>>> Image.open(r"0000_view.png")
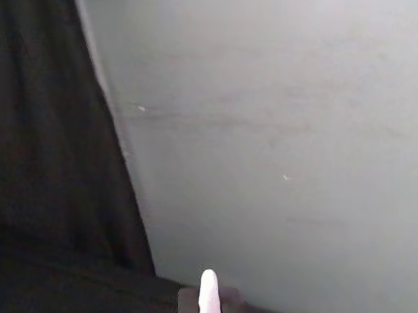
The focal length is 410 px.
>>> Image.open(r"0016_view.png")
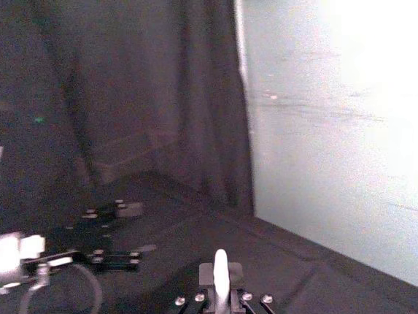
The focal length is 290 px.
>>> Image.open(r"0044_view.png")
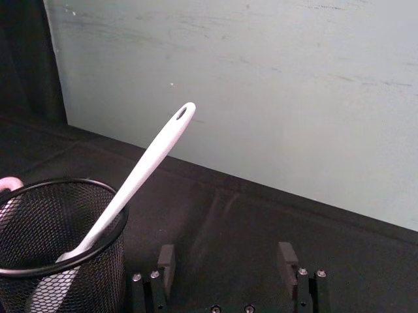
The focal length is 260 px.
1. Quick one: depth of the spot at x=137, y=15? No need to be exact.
68 centimetres
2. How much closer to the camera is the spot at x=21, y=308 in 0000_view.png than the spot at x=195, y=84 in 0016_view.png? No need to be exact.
24 centimetres
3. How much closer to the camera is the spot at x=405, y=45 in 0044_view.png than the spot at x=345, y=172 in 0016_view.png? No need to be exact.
22 centimetres
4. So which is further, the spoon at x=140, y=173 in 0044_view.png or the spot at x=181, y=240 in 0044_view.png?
the spot at x=181, y=240 in 0044_view.png
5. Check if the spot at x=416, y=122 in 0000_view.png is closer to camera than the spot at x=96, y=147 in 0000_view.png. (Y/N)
Y
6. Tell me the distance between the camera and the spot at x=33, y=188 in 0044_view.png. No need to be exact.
19 centimetres
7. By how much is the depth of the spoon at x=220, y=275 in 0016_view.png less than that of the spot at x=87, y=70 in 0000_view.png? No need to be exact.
77 centimetres
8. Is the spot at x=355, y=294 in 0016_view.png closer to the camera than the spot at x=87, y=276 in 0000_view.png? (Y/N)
Y
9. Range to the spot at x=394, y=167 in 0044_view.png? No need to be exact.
62 centimetres
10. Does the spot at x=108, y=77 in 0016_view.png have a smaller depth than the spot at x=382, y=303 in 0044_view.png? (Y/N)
N
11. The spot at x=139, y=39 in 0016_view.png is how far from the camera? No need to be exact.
76 centimetres
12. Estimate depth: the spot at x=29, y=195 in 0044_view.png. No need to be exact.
19 centimetres
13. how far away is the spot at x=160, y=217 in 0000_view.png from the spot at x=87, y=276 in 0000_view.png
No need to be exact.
39 centimetres
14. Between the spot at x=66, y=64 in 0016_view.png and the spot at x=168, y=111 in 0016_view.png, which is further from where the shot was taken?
the spot at x=168, y=111 in 0016_view.png
